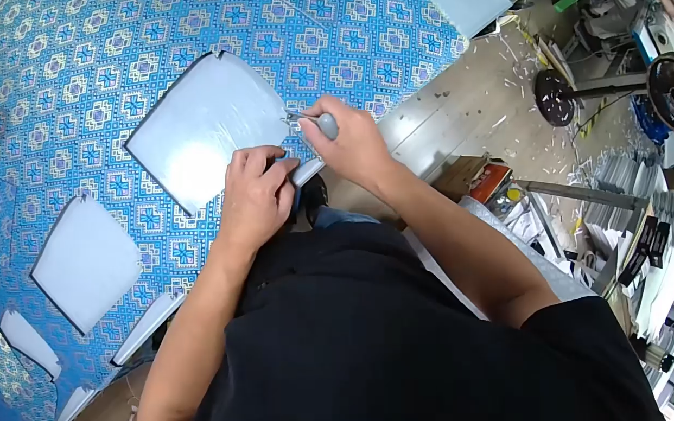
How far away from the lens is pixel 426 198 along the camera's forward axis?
398 millimetres

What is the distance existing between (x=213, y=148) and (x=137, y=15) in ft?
0.881

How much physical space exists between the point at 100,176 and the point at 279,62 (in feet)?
1.050

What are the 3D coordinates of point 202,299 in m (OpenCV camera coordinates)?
(-0.157, 0.104, 0.360)

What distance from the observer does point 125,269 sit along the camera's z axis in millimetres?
436

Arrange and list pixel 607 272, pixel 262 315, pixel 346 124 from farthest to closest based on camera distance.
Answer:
pixel 607 272 > pixel 346 124 > pixel 262 315

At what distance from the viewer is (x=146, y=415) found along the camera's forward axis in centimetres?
25.6

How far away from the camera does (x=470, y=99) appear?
1.496m

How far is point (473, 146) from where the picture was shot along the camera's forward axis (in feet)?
4.973

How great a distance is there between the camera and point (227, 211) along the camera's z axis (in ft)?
1.383

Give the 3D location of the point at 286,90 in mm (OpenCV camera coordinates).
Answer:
(-69, -176, 460)

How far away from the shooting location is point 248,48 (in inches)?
17.31

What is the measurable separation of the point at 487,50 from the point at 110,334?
188.4 centimetres

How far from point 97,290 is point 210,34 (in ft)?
1.462

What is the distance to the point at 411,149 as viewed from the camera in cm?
149.8

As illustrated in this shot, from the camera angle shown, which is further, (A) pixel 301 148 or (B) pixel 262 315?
(A) pixel 301 148

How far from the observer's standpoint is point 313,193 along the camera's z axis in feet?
4.296

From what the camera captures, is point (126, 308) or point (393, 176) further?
point (126, 308)

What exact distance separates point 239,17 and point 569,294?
39.46 inches

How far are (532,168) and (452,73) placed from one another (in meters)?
0.657

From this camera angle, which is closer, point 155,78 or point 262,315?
point 262,315

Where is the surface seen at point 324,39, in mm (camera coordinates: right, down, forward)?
(-12, -263, 464)

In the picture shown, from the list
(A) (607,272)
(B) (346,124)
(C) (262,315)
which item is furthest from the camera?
(A) (607,272)
